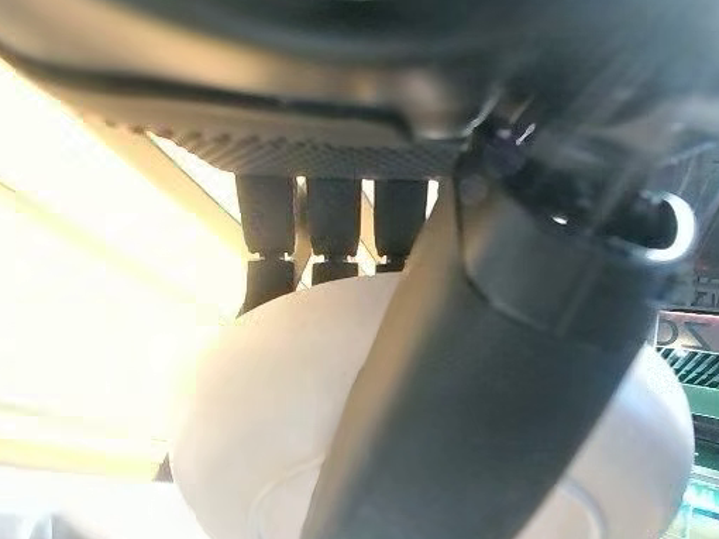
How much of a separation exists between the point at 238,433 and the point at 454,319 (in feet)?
0.210

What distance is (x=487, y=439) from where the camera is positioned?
5.9 cm

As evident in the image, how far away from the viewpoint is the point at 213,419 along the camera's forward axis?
99 mm

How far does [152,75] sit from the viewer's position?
0.053 metres

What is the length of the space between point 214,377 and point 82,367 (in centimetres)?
76.5

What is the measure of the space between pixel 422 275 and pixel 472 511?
1.53 inches

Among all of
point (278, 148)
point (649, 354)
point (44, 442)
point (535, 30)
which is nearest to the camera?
point (535, 30)

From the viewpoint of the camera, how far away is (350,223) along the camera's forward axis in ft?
0.435

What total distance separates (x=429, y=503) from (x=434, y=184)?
0.076 meters

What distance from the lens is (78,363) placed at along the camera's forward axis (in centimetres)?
72.3

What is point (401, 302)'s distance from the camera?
2.66 inches

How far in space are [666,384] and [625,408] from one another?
1.9 cm

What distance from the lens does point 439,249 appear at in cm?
5.8

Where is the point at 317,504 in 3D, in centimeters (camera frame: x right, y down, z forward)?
(-0.8, 4.7, 8.4)

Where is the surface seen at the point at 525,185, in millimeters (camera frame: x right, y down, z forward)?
(20, -10, 52)

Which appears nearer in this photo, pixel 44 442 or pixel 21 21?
pixel 21 21

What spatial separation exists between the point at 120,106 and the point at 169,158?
2.272 feet

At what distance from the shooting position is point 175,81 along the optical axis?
5.3 centimetres

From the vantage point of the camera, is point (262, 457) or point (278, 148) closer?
point (278, 148)

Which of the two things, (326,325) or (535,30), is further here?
(326,325)

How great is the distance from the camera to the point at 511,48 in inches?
1.77

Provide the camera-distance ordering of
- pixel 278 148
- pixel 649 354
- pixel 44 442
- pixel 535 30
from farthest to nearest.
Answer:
pixel 44 442 > pixel 649 354 > pixel 278 148 > pixel 535 30

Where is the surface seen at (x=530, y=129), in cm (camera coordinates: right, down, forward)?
(2.1, -1.7, 5.2)
